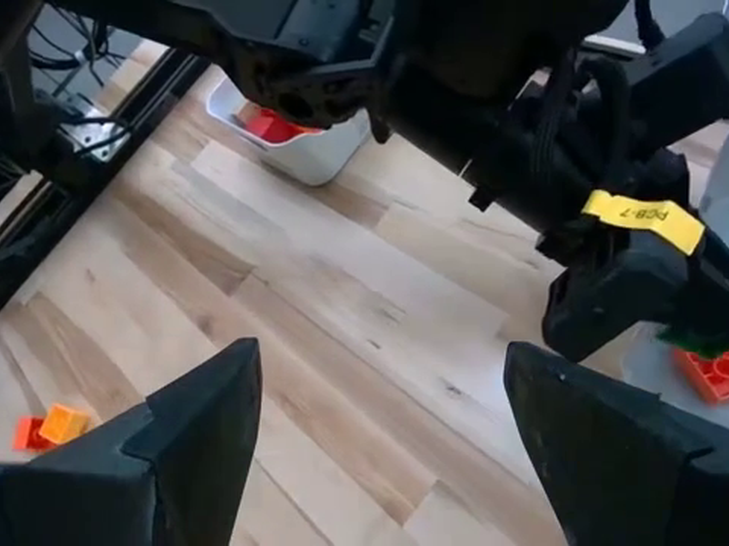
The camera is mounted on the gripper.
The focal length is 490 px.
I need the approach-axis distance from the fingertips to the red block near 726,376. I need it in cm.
16.3 centimetres
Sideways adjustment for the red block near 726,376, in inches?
right 8.9 inches
